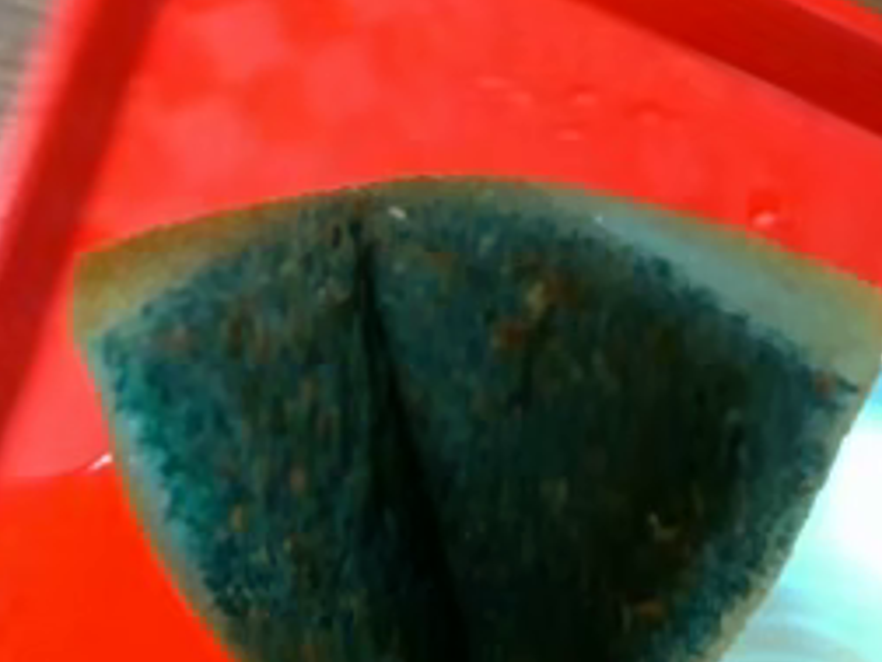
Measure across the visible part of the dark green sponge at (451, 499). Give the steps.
Real size ≈ 4.1 cm
Edge pixels: (134, 499), (810, 499)
Size in pixels = 810 - 134 = 676 px
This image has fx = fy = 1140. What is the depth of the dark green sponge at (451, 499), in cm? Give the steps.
Distance = focal length × real size / size in pixels = 1140 × 4.1 / 676 = 6.9 cm
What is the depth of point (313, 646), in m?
0.07
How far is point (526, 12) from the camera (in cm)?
20.4
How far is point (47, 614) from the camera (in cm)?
18.0
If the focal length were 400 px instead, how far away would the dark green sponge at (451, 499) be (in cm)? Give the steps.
Distance = focal length × real size / size in pixels = 400 × 4.1 / 676 = 2.4 cm
